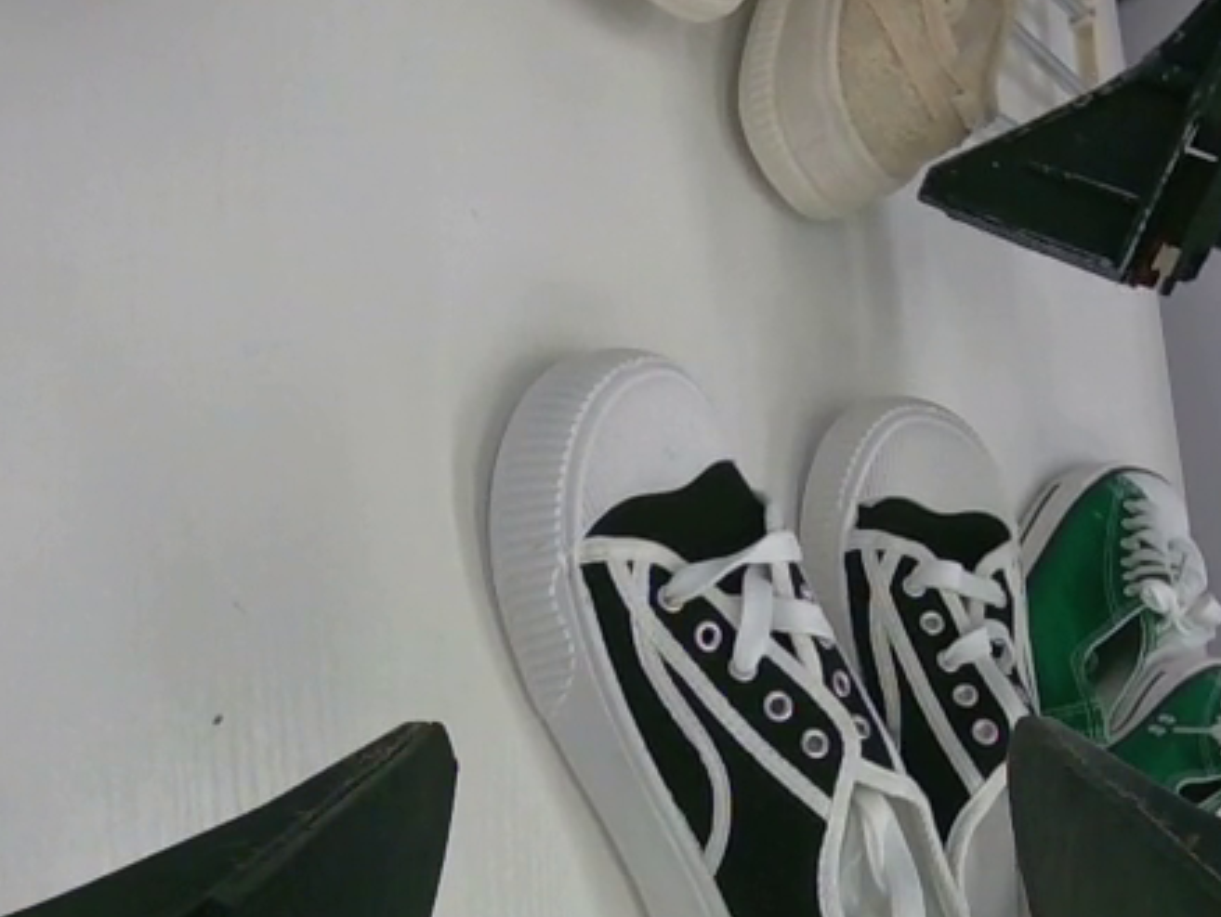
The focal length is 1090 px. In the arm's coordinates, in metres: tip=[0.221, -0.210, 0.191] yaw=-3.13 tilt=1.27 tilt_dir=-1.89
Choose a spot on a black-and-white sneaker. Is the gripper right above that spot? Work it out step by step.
Black-and-white sneaker: at (689, 684)
Where the gripper would land: (219, 813)
Gap right in the picture ≈ 0.110 m
Gap up in the picture ≈ 0.041 m
Picture right, in the arm's axes = (cos(yaw), sin(yaw)) = (cos(-3.13), sin(-3.13)) = (-1.000, -0.012)
Picture up, in the arm's axes = (-sin(yaw), cos(yaw)) = (0.012, -1.000)
Move = gap right · picture right + gap up · picture up = 0.110 · (-1.000, -0.012) + 0.041 · (0.012, -1.000) = (-0.110, -0.042) m
New position = tip + move = (0.221, -0.210) + (-0.110, -0.042) = (0.111, -0.252) m
Distance to move = √((-0.110)² + (-0.042)²) = 0.118 m
Lined up (within 0.02 m)? 0.118 ≥ 0.02, so no
